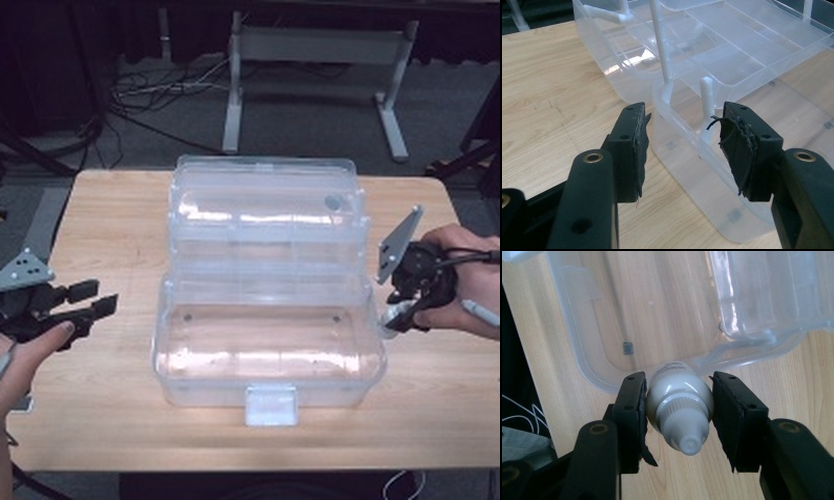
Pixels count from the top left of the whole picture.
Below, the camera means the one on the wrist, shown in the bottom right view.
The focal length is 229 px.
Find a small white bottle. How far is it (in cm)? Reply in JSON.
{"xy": [680, 400], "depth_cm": 8.2}
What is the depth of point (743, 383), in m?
0.09
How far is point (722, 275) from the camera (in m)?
0.27
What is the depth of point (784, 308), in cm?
28.5
